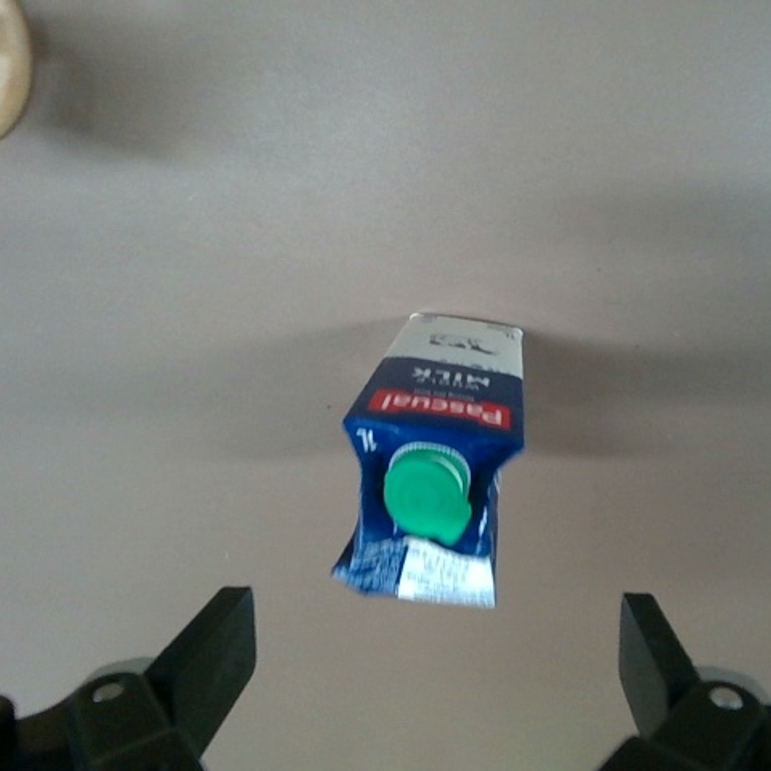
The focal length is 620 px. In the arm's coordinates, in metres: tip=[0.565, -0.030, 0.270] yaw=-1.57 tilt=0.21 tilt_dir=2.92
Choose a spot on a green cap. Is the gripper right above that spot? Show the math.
Green cap: pixel (428, 474)
Going straight down, the gripper lands at: (457, 505)
Error right in the picture: about -0.010 m
Error up in the picture: about 0.012 m
Picture right, in the arm's axes = (cos(yaw), sin(yaw)) = (cos(-1.57), sin(-1.57)) = (0.001, -1.000)
Picture up, in the arm's axes = (-sin(yaw), cos(yaw)) = (1.000, 0.001)
Move = error right * picture right + error up * picture up = -0.010 * (0.001, -1.000) + 0.012 * (1.000, 0.001) = (0.012, 0.010) m
Target = tip + move = (0.565, -0.030) + (0.012, 0.010) = (0.577, -0.020) m
Length of the move = sqrt(0.012^2 + 0.010^2) = 0.016 m
Lined up (within 0.02 m)? 0.016 < 0.02, so yes
